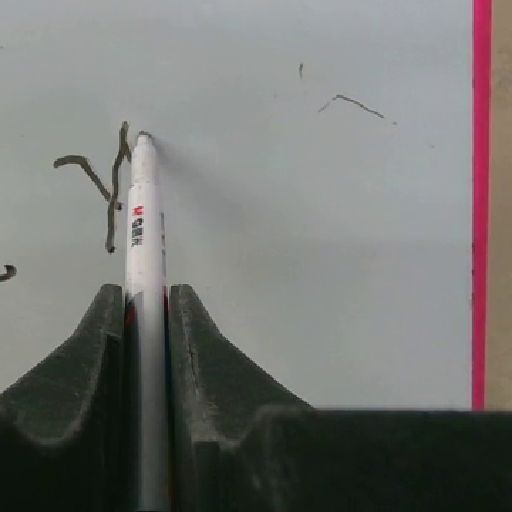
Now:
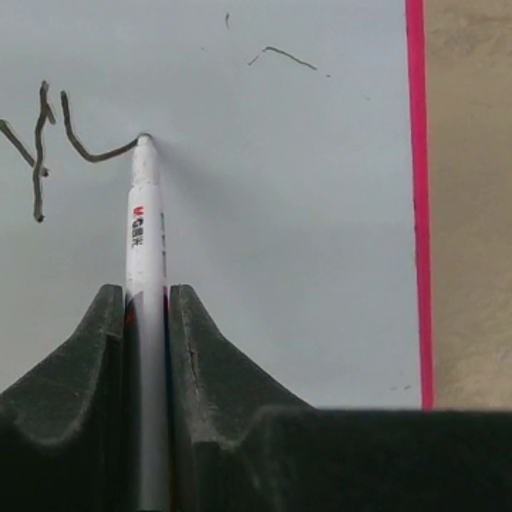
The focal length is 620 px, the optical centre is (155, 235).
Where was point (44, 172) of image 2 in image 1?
[118, 206]
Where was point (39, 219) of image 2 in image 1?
[110, 250]
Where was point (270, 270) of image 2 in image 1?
[328, 307]
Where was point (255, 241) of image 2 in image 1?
[314, 278]
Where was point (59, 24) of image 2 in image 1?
[142, 71]
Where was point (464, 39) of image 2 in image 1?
out of view
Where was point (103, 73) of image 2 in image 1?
[180, 116]
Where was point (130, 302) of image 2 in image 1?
on the gripper
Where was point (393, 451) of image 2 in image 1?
on the gripper
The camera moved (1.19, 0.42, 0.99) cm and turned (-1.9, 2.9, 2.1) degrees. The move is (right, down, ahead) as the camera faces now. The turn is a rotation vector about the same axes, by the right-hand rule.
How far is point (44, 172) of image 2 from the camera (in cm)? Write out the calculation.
Match in image 1: (118, 206)
Lens distortion: small
With the camera's turn undone = (118, 206) rotated by (1.9, -2.9, -2.1) degrees = (85, 187)
Shift in x = 85 − 44 = 41 px
Pixels from centre = 85 − 155 = -70 px
Depth = (focal length × move right − pixels from centre × move ahead) ÷ shift = (620 × 1.19 − (-70) × 0.99) ÷ 41 = (737.8 − (-69.3)) ÷ 41 = 807.1 ÷ 41 = 19.7 cm
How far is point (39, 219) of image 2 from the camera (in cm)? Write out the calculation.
Match in image 1: (110, 250)
Lens distortion: small
With the camera's turn undone = (110, 250) rotated by (1.9, -2.9, -2.1) degrees = (79, 232)
Shift in x = 79 − 39 = 40 px
Pixels from centre = 79 − 155 = -76 px
Depth = (focal length × move right − pixels from centre × move ahead) ÷ shift = (620 × 1.19 − (-76) × 0.99) ÷ 40 = (737.8 − (-75.24)) ÷ 40 = 813.04 ÷ 40 = 20.3 cm
